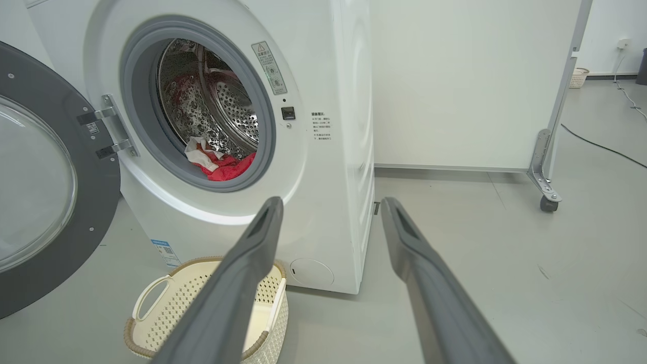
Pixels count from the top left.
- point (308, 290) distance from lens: 67.0 centimeters.
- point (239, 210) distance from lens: 57.5 centimeters.
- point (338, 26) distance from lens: 35.5 centimeters.
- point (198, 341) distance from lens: 5.7 centimeters.
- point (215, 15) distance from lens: 38.5 centimeters.
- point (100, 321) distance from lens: 64.3 centimeters.
